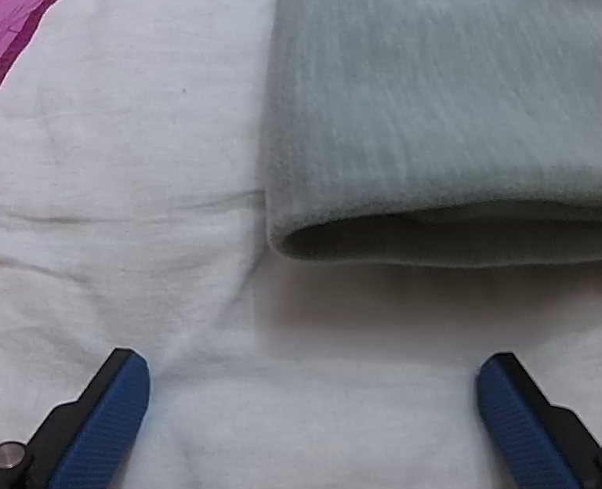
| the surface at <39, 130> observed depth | 140 millimetres |
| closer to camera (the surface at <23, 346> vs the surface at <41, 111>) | the surface at <23, 346> |
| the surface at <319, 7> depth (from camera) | 118 millimetres |
